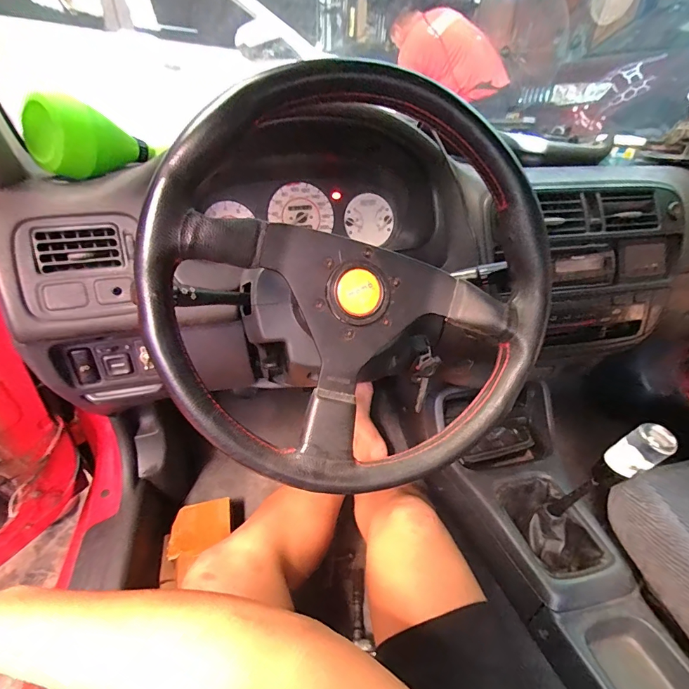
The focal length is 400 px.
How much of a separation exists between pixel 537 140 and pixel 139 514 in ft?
3.027

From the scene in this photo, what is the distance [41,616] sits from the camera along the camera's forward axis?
269 millimetres

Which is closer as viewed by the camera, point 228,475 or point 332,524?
point 332,524

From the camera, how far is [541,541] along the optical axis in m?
0.608

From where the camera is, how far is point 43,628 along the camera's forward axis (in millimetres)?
266

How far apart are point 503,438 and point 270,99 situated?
26.32 inches

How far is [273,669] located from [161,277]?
0.884 feet

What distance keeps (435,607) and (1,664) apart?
1.224 ft

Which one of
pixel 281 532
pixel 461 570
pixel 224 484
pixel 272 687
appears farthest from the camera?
pixel 224 484

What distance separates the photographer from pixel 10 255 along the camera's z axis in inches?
16.24

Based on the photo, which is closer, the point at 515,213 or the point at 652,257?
the point at 515,213

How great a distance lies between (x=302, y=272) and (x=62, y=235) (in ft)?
0.993

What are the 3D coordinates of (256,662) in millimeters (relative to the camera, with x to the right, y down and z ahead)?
(-57, 206, 242)

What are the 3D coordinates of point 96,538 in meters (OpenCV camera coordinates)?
(-0.461, 0.361, 0.710)

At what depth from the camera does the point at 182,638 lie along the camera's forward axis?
0.260m

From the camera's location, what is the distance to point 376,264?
13.86 inches

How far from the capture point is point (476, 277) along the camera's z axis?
0.448 meters

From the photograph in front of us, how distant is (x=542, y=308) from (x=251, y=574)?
1.518 ft

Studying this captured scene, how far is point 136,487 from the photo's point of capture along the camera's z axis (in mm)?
773

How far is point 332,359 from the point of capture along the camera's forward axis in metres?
0.344

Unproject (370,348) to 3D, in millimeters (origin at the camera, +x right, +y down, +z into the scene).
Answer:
(22, 5, 352)

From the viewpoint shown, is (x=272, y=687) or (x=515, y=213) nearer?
(x=272, y=687)

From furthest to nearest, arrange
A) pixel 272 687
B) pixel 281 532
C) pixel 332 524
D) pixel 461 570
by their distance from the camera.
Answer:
pixel 332 524
pixel 281 532
pixel 461 570
pixel 272 687
